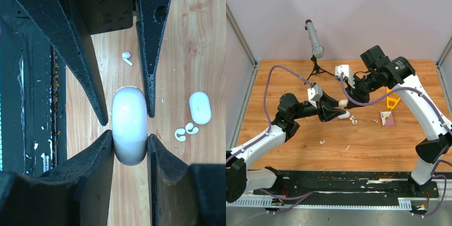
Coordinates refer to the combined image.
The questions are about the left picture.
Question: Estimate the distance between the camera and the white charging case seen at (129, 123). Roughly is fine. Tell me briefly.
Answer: It's roughly 122 millimeters from the lens.

